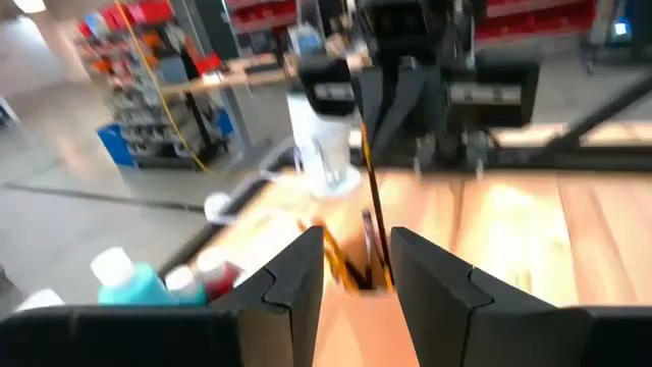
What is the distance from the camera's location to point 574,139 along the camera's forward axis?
1.623 feet

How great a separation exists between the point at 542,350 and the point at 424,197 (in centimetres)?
52.7

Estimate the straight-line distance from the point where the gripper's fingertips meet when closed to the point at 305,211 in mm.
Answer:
481

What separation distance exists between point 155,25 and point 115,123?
1.345m

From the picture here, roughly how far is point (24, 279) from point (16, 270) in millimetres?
193

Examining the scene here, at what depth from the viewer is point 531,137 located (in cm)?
63.6

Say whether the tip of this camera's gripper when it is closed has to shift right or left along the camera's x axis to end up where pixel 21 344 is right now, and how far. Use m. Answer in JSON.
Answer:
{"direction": "left", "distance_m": 0.043}

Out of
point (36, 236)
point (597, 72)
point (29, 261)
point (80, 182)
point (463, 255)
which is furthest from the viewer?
point (80, 182)

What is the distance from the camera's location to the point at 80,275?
2028 mm

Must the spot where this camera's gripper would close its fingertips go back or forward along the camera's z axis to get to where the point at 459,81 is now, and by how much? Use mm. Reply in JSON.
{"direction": "forward", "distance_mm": 135}

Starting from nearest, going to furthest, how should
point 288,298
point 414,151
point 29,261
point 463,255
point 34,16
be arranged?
point 288,298
point 463,255
point 414,151
point 29,261
point 34,16

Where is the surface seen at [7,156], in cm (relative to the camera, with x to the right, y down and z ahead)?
(-455.7, -42.5, 463.6)

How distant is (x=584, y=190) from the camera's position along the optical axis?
1.585 ft

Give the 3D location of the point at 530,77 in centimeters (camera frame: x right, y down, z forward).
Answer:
(13.5, -7.2, 21.8)

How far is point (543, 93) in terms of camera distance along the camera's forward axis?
288.4 cm

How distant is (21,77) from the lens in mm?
4730

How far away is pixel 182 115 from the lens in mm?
2830

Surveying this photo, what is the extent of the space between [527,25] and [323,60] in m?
4.348

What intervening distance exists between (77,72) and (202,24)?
2079mm

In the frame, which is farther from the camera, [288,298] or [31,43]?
[31,43]

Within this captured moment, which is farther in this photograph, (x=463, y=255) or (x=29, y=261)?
(x=29, y=261)

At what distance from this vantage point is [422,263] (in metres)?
0.077

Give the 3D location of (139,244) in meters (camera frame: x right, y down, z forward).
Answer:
(-1.274, 0.387, 2.199)

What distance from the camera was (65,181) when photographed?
11.292 ft

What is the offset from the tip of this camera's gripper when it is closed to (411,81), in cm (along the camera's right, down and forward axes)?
(5.0, -9.6, 13.0)

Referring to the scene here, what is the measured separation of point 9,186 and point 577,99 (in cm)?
573.3

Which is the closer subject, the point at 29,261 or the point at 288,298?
the point at 288,298
